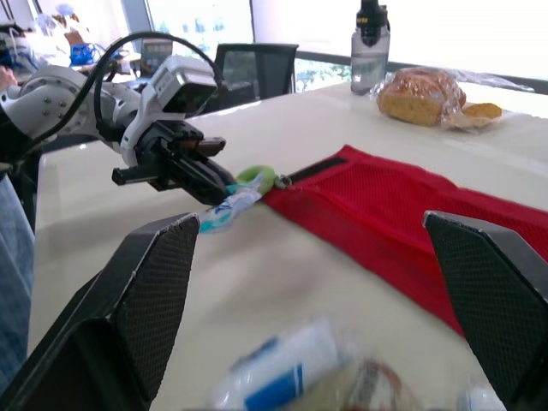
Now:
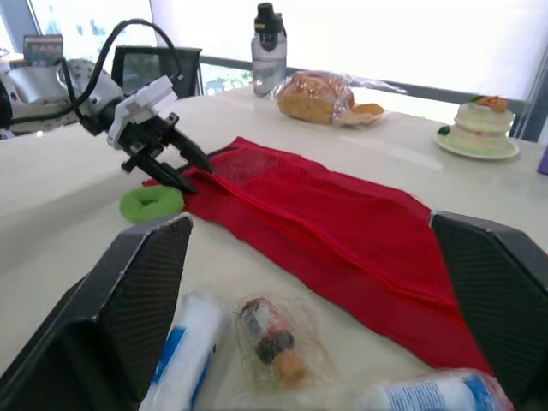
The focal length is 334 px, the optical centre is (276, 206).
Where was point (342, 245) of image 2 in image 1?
hidden
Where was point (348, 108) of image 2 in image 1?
[459, 109]
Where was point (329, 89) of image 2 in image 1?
[438, 88]
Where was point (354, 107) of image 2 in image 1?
[465, 107]
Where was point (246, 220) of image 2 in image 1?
[341, 231]
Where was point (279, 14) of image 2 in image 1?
[384, 7]
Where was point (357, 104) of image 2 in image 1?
[469, 103]
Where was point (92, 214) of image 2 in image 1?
[192, 210]
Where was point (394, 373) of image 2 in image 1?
out of view
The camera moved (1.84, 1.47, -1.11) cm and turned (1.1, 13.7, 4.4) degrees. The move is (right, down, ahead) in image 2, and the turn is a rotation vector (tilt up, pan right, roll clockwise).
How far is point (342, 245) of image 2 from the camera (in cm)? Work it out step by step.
Same point in image 1: hidden, so can't triangulate
Depth by eye ≈ 30.4 cm
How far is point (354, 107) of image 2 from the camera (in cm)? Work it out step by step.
Same point in image 1: (465, 107)
Lens distortion: small
With the camera's turn undone = (465, 107) rotated by (-1.1, -13.7, -4.4) degrees = (363, 113)
Shift in x = 363 − 354 = 9 px, too small to triangulate
Depth by eye ≈ 60.4 cm
